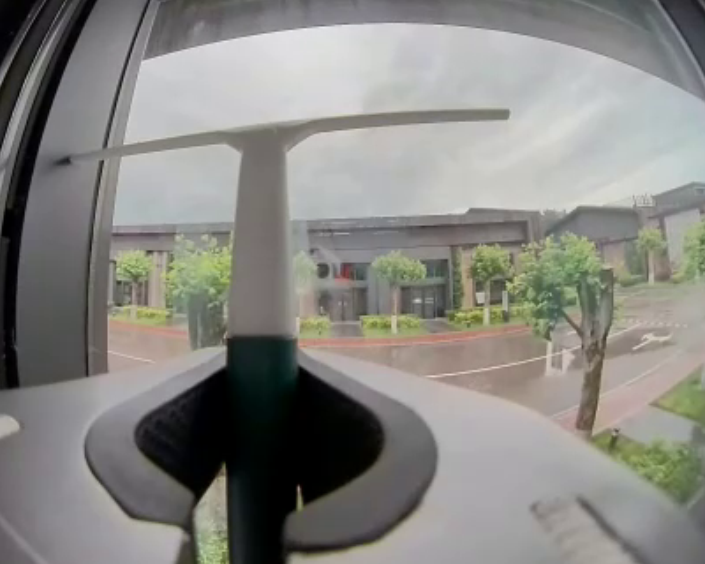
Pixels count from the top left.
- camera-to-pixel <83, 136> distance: 92 mm
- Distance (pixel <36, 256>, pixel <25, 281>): 15 mm
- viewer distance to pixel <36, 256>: 77 mm
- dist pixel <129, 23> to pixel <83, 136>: 118 mm
